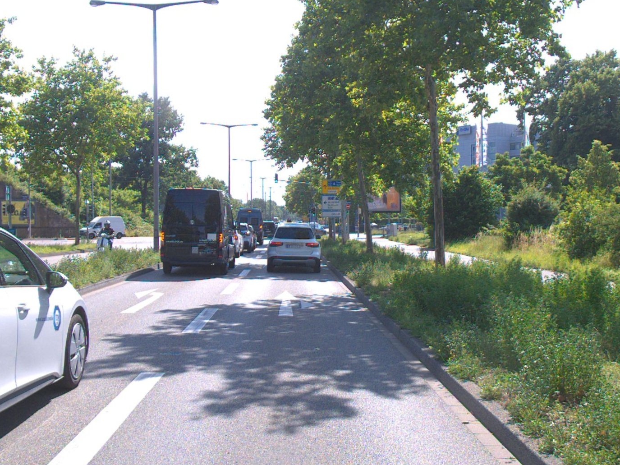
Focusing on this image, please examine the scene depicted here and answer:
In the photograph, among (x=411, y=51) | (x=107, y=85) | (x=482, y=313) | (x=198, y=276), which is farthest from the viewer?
(x=107, y=85)

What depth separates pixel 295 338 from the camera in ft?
33.3

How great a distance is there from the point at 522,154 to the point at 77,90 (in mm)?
35242

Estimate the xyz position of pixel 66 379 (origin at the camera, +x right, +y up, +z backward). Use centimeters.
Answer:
(-213, -122, -636)

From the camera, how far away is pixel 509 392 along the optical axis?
581 cm

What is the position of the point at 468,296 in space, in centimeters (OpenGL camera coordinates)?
(227, -86, -1042)

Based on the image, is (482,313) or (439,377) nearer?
(439,377)

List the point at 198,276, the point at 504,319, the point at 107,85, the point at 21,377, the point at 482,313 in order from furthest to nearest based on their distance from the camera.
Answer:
the point at 107,85, the point at 198,276, the point at 482,313, the point at 504,319, the point at 21,377

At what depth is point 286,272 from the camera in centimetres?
2454

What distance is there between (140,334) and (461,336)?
4776 mm

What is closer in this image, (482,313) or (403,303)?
(482,313)

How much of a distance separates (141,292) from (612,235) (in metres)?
16.0

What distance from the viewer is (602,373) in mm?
6871

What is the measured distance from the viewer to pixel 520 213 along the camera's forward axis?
36.4 meters

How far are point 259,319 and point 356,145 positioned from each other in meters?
19.9

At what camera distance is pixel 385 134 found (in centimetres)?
2968

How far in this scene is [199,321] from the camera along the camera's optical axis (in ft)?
38.3

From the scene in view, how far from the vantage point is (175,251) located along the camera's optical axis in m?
21.7

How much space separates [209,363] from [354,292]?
939 cm

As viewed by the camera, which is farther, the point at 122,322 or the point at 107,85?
the point at 107,85

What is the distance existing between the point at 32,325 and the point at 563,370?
4.30m

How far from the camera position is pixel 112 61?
5034 cm

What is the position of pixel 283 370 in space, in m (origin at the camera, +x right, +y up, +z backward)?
(-0.29, -1.44, -7.96)
